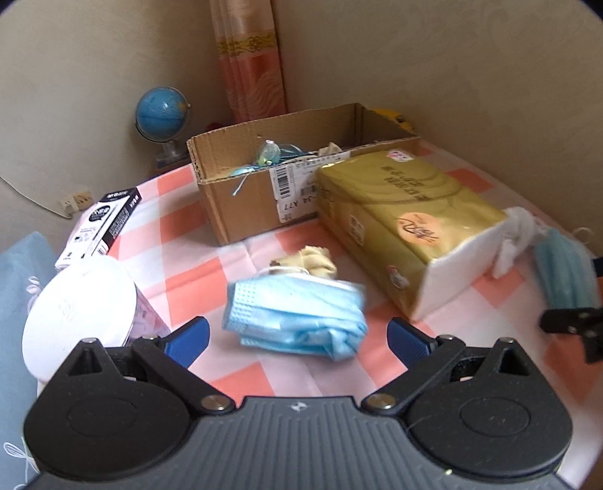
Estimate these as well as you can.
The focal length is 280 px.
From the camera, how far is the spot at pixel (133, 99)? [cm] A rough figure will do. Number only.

87

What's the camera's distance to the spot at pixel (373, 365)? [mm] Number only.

160

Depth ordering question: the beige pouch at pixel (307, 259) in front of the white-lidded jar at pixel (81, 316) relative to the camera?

No.

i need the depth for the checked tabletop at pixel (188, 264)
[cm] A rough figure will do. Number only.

25

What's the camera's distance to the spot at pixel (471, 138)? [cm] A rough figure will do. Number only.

32

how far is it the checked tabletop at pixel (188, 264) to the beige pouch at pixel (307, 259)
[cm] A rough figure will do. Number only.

12

